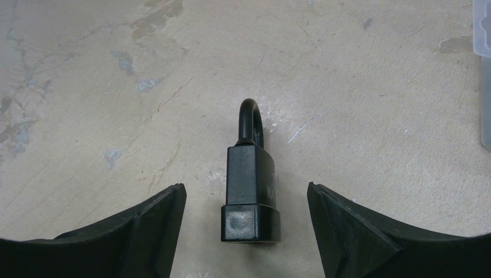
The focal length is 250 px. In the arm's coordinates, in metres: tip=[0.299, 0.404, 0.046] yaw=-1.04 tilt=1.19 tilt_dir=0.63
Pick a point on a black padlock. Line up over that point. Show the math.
Black padlock: pixel (251, 225)
Where the gripper would land: (246, 186)
Offset right in the picture: about 0.010 m
Offset up in the picture: about -0.023 m
Picture right, in the arm's axes = (cos(yaw), sin(yaw)) = (cos(-1.04), sin(-1.04)) = (0.506, -0.862)
Picture up, in the arm's axes = (-sin(yaw), cos(yaw)) = (0.862, 0.506)
Move = offset right * picture right + offset up * picture up = 0.010 * (0.506, -0.862) + (-0.023) * (0.862, 0.506) = (-0.015, -0.020) m
Target = tip + move = (0.299, 0.404) + (-0.015, -0.020) = (0.284, 0.384) m
Distance to move = sqrt((-0.015)^2 + (-0.020)^2) = 0.025 m
Lined up already (within 0.02 m)? 0.025 >= 0.02, so no
